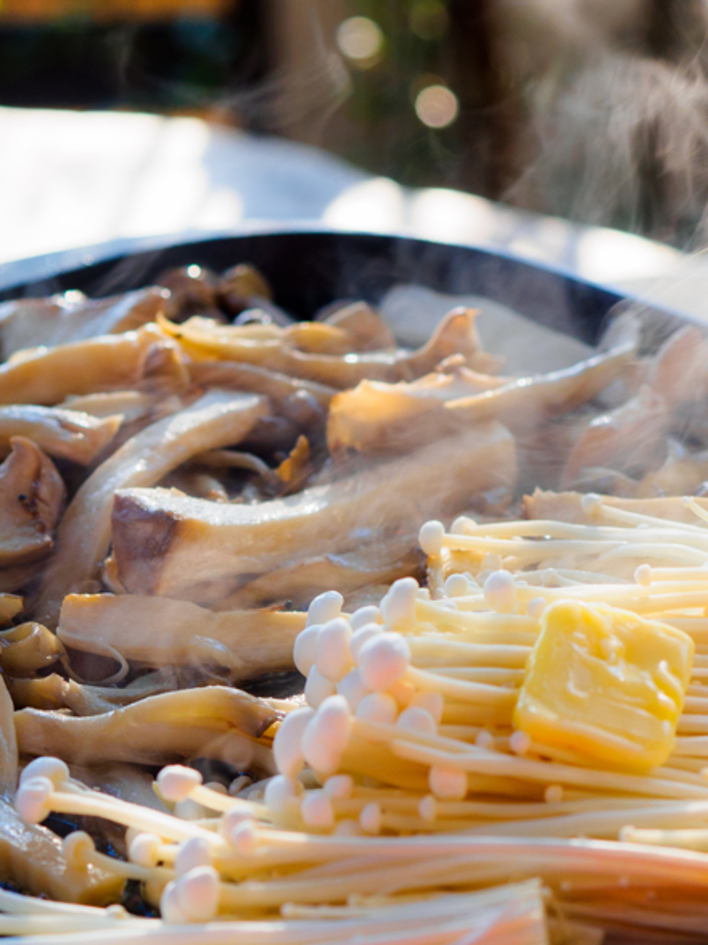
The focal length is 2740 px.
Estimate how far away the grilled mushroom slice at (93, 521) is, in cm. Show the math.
Edge pixels: (33, 615), (260, 394)
Physical size ~ 5.5 cm
Apparent size = sqrt((260 - 33)**2 + (615 - 394)**2) = 317 px
Distance from the camera = focal length * physical size / apparent size = 2740 * 5.5 / 317 = 47.5 cm
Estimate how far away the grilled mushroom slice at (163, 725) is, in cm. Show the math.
Edge pixels: (14, 715), (273, 732)
Physical size ~ 4.0 cm
Apparent size = sqrt((273 - 14)**2 + (732 - 715)**2) = 260 px
Distance from the camera = focal length * physical size / apparent size = 2740 * 4.0 / 260 = 42.2 cm
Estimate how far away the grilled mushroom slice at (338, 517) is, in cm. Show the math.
Edge pixels: (114, 558), (513, 487)
Physical size ~ 6.8 cm
Apparent size = sqrt((513 - 114)**2 + (558 - 487)**2) = 405 px
Distance from the camera = focal length * physical size / apparent size = 2740 * 6.8 / 405 = 46.0 cm
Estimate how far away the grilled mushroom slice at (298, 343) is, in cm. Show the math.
Edge pixels: (188, 356), (478, 345)
Physical size ~ 5.5 cm
Apparent size = sqrt((478 - 188)**2 + (356 - 345)**2) = 290 px
Distance from the camera = focal length * physical size / apparent size = 2740 * 5.5 / 290 = 52.0 cm
